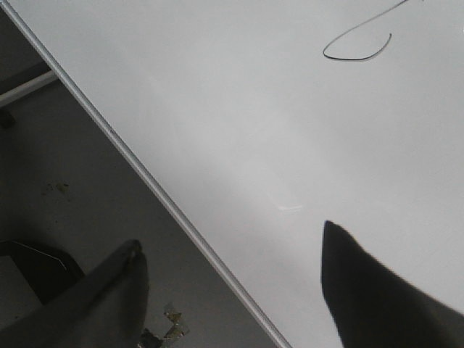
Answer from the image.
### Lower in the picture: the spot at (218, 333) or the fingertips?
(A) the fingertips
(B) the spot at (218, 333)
(B) the spot at (218, 333)

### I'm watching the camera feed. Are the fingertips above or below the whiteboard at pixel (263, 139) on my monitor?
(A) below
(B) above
(A) below

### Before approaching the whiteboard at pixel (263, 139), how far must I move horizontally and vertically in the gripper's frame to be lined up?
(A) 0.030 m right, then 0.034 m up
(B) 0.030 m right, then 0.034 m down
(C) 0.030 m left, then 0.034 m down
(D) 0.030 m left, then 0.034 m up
(B) 0.030 m right, then 0.034 m down

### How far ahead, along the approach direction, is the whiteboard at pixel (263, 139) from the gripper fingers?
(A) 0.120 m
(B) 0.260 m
(B) 0.260 m

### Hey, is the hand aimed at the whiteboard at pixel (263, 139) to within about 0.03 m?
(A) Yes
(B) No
(B) No

